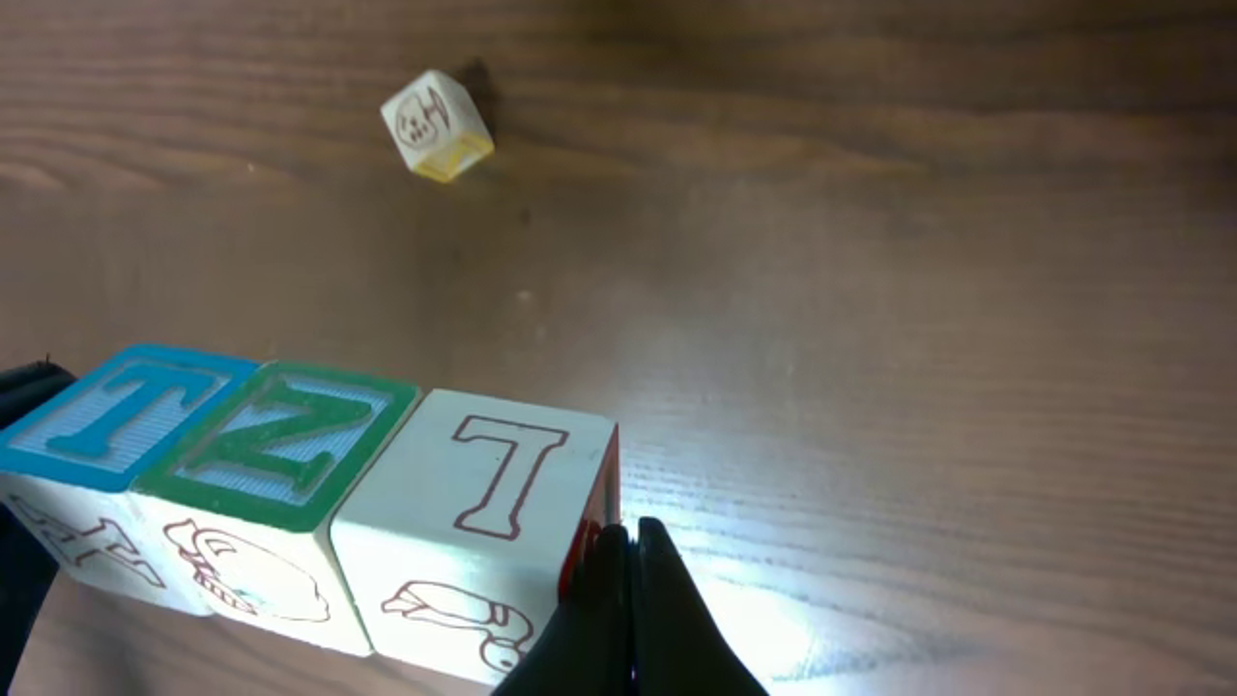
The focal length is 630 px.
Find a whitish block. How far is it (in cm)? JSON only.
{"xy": [478, 509], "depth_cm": 7.7}
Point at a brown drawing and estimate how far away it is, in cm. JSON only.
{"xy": [431, 602], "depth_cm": 7.9}
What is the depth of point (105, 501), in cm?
8.4
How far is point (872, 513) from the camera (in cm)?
24.3
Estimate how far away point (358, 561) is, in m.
0.078
